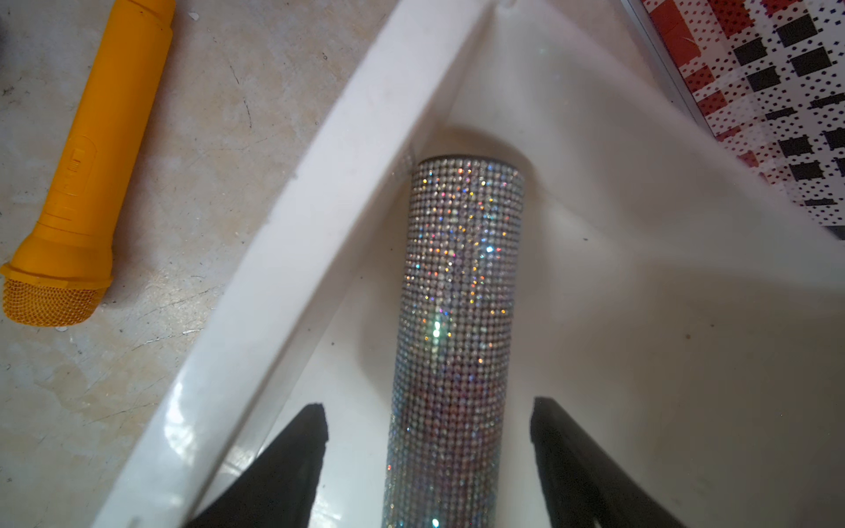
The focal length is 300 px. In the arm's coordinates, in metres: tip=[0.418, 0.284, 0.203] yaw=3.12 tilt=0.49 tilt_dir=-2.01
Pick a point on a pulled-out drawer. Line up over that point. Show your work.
Pulled-out drawer: pixel (284, 273)
Where the gripper would land: (426, 429)
Error right in the image ~ -0.037 m
Error up in the image ~ 0.048 m
Image right, in the arm's axes = (cos(yaw), sin(yaw)) = (cos(3.12), sin(3.12)) = (-1.000, 0.022)
Image up, in the arm's axes = (-sin(yaw), cos(yaw)) = (-0.022, -1.000)
Move = error right * image right + error up * image up = -0.037 * (-1.000, 0.022) + 0.048 * (-0.022, -1.000) = (0.036, -0.049) m
New position = tip + move = (0.418, 0.284) + (0.036, -0.049) = (0.454, 0.235) m
Length of the move = sqrt(0.036**2 + (-0.049)**2) = 0.061 m
Lined up before moving (within 0.02 m)? 0.061 >= 0.02, so no
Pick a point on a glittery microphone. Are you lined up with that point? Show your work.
Glittery microphone: pixel (459, 284)
Where the gripper would land: (426, 429)
Error right in the image ~ 0.010 m
Error up in the image ~ 0.044 m
Image right, in the arm's axes = (cos(yaw), sin(yaw)) = (cos(3.12), sin(3.12)) = (-1.000, 0.022)
Image up, in the arm's axes = (-sin(yaw), cos(yaw)) = (-0.022, -1.000)
Move = error right * image right + error up * image up = 0.010 * (-1.000, 0.022) + 0.044 * (-0.022, -1.000) = (-0.011, -0.044) m
New position = tip + move = (0.418, 0.284) + (-0.011, -0.044) = (0.407, 0.240) m
Length of the move = sqrt((-0.011)**2 + (-0.044)**2) = 0.045 m
Lined up (within 0.02 m)? 0.045 >= 0.02, so no
